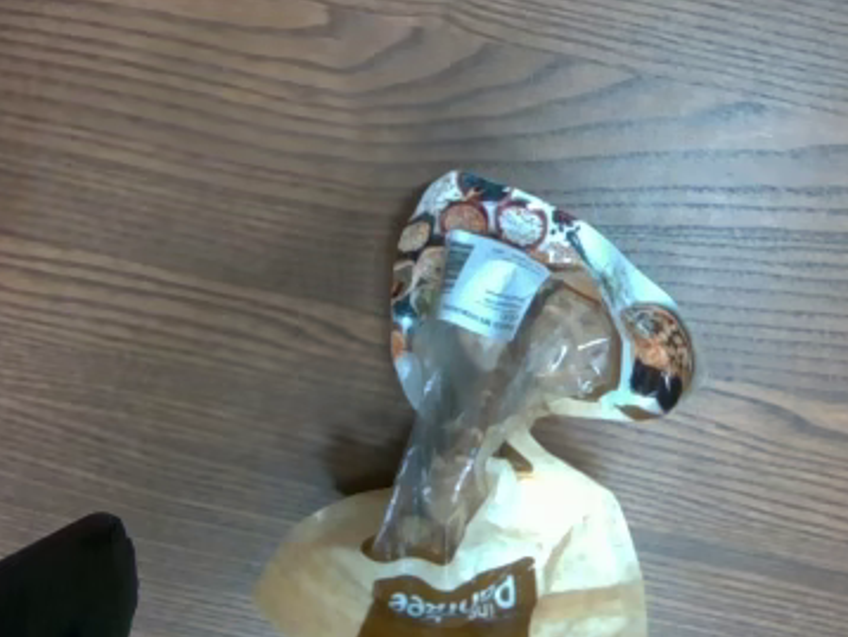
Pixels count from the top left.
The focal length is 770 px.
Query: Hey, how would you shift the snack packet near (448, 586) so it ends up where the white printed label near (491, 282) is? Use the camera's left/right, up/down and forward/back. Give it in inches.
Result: Right 0.6 inches, then up 4.5 inches, then forward 0.1 inches.
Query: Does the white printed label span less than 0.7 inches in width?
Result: No.
